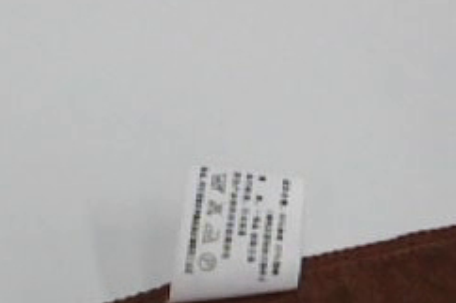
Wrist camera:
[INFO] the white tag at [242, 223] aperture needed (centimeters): 2.5
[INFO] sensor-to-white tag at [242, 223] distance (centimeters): 19.8
